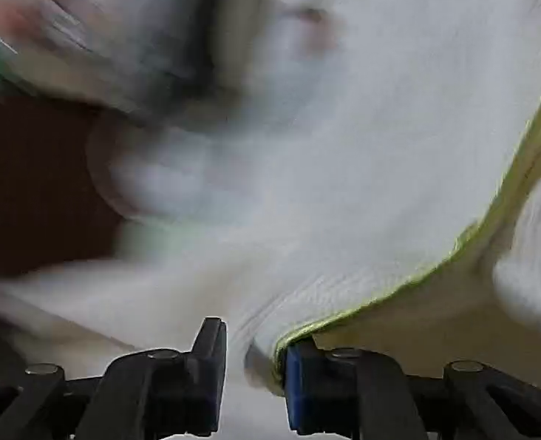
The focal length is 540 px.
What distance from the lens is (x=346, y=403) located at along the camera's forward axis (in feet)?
0.309

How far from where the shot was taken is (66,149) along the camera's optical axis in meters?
1.005

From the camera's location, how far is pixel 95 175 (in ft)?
3.353

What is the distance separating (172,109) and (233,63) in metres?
0.098

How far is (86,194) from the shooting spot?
3.334 feet

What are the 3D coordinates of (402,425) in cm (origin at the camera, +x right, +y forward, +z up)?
(1.9, 7.4, -2.9)

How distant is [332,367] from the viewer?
0.101 metres

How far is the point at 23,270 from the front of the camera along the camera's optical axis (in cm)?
98.0

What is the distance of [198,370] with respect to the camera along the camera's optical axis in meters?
0.101

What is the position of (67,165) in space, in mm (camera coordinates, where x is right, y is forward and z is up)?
(-388, 1006, 104)

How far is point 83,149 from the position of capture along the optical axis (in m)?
1.014

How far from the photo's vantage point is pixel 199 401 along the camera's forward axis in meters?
0.095

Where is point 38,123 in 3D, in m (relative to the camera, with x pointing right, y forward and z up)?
(-0.448, 0.989, 0.186)
